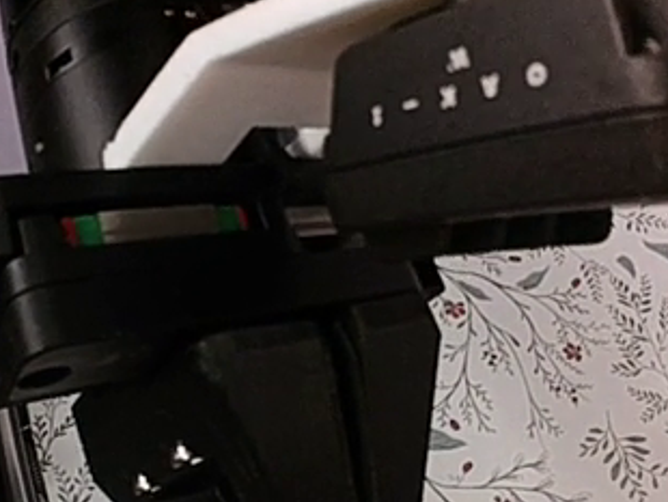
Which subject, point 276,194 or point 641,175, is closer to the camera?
point 641,175

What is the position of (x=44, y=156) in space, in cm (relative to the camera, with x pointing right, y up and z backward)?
(-5.6, 1.9, -13.5)

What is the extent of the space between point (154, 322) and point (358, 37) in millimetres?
46

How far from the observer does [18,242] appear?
0.09 meters

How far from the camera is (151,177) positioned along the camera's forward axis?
10.8 cm

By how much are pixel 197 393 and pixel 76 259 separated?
0.088ft

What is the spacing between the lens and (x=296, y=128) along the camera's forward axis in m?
0.11

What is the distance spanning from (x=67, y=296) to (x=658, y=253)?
21.30 inches

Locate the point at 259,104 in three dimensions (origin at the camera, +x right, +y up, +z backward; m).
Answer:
(-0.011, 0.021, -0.104)

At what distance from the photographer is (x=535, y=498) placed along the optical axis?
1.377ft

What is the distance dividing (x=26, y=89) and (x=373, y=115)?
9.5cm

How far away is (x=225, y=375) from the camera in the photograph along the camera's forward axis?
10.1 centimetres

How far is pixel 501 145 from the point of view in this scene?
0.06m

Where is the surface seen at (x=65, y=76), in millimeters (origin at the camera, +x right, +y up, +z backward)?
(-51, 34, -133)

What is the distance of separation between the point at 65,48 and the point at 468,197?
9.9 centimetres

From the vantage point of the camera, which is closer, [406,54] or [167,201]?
[406,54]

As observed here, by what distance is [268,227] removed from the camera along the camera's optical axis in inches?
4.52

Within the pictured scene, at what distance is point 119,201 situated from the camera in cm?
10.4

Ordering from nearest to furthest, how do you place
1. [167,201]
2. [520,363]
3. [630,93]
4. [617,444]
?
1. [630,93]
2. [167,201]
3. [617,444]
4. [520,363]

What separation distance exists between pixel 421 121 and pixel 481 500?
1.299ft

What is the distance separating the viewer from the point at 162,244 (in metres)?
0.10

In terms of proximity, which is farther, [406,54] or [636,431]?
[636,431]

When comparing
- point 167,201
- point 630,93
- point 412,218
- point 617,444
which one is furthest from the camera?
point 617,444
